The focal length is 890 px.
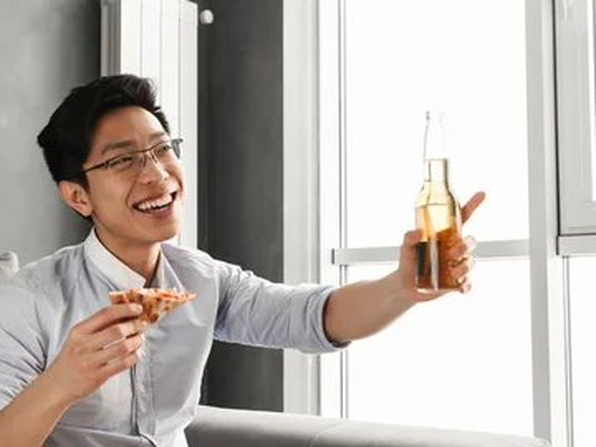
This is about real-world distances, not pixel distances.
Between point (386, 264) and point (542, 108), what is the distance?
0.69 meters

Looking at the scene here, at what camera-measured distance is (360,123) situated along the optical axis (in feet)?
9.59

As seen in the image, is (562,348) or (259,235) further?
(259,235)

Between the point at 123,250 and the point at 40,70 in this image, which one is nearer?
the point at 123,250

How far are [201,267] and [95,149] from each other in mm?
332

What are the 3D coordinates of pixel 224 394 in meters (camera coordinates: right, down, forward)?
(-0.24, 0.55, 2.85)

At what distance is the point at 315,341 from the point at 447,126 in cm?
107

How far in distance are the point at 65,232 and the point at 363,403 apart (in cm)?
109

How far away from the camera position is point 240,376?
2833mm

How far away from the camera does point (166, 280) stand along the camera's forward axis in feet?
5.63

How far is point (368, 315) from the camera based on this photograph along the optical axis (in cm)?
169

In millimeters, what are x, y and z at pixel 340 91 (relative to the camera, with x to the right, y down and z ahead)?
(138, -435, 2977)

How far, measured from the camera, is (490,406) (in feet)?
8.24

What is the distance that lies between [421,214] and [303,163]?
1.37m

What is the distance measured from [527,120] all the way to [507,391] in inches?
29.1

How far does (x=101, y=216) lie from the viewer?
1.62m

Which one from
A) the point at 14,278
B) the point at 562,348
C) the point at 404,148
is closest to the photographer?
the point at 14,278

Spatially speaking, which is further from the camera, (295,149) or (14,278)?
(295,149)

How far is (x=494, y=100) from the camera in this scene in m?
2.53

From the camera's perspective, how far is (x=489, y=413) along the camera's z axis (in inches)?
99.0

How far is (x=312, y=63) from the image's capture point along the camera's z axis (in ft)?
9.60

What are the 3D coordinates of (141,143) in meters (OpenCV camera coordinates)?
(-0.29, -0.15, 1.62)

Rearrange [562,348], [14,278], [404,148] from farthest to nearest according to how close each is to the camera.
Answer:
1. [404,148]
2. [562,348]
3. [14,278]
